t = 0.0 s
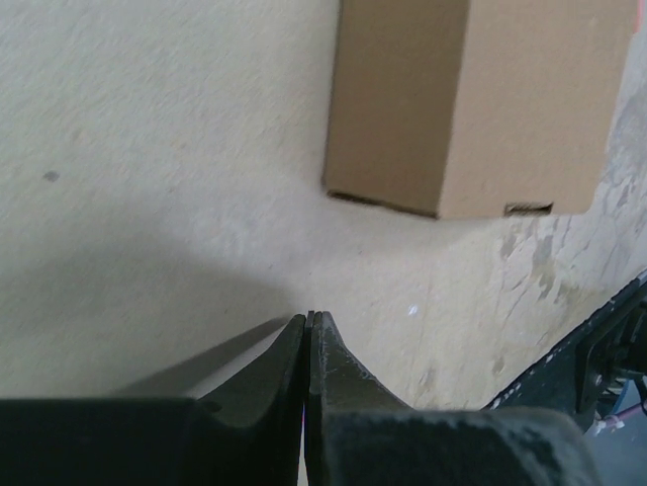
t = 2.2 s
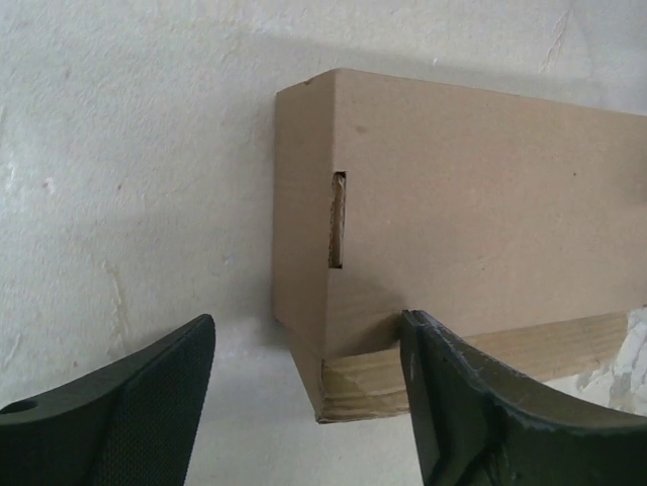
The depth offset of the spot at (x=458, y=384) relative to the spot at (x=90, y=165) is -52 mm.
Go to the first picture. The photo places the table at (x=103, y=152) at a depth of 108 mm.
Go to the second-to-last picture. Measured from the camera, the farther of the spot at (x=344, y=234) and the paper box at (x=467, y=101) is the spot at (x=344, y=234).
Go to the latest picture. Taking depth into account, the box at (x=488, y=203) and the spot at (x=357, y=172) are 56 mm apart.
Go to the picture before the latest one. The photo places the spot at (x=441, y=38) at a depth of 108 mm.
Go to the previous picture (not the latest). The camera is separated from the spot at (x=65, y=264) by 108 mm.
